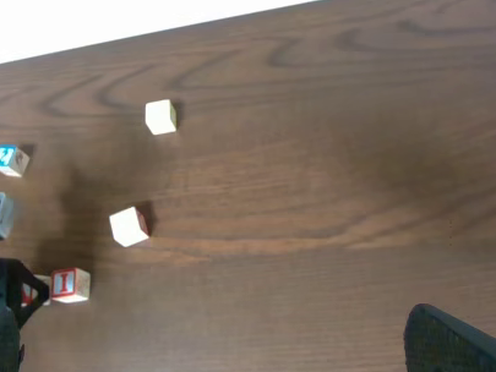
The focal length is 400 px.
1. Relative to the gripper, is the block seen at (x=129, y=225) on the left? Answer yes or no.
Yes
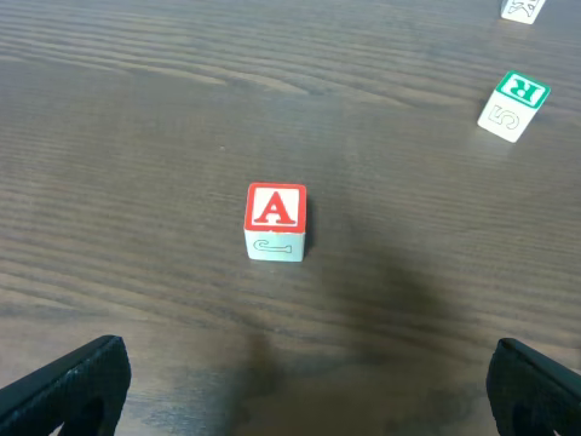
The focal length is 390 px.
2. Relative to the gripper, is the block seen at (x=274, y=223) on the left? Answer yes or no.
Yes
